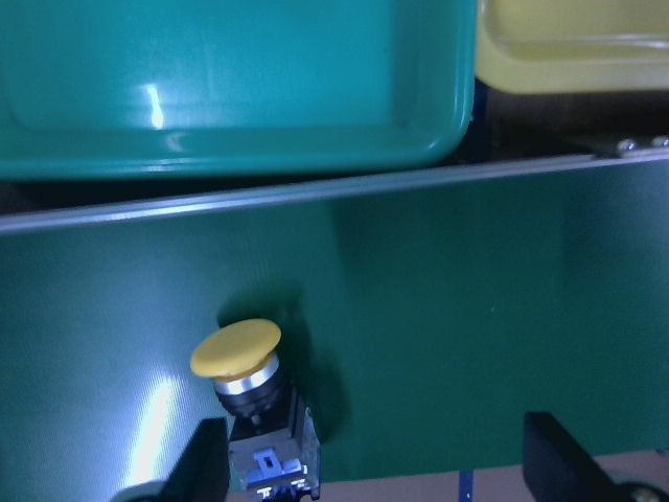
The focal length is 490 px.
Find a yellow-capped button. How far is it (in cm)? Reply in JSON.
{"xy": [237, 347], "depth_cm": 19.1}
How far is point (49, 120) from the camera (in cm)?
24.8
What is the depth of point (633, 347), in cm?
22.1
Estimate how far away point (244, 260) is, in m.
0.207
